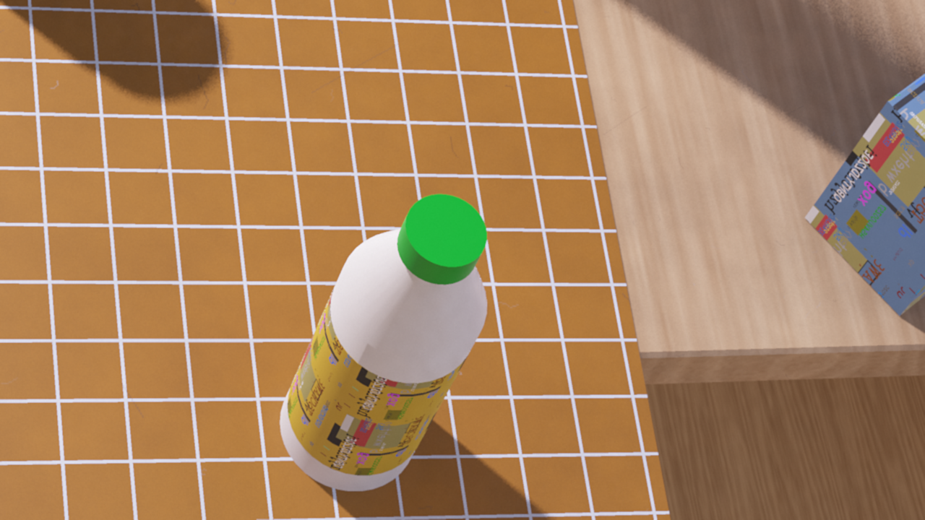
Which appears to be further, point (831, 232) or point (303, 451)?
point (831, 232)

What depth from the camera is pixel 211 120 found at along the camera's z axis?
3.745ft

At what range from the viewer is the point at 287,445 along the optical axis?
107.1cm

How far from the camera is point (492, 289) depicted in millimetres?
1135

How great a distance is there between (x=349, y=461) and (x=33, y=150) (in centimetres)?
19.3

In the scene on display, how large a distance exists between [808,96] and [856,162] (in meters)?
0.089

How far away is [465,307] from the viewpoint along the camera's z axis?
0.974 metres

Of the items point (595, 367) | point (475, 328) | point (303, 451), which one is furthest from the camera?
point (595, 367)

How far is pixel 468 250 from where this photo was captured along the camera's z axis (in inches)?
37.38

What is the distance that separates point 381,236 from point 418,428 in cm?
8.9

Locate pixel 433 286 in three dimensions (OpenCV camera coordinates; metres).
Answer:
(-0.010, 0.009, 0.959)

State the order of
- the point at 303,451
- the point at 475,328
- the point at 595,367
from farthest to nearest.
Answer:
the point at 595,367
the point at 303,451
the point at 475,328

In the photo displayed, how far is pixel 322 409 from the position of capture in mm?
1029

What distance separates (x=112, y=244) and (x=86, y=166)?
38mm

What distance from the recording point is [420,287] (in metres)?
0.960

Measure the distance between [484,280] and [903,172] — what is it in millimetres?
183

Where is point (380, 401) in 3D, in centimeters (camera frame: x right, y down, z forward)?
(-3.1, 5.3, 100.5)

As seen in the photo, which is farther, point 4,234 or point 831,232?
point 831,232

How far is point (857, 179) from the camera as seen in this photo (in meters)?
1.157

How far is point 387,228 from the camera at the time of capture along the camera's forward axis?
1.137 meters

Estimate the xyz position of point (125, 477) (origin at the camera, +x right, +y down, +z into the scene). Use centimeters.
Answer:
(-13.2, 8.5, 104.8)

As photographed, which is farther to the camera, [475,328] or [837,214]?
[837,214]

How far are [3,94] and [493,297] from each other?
22.3cm
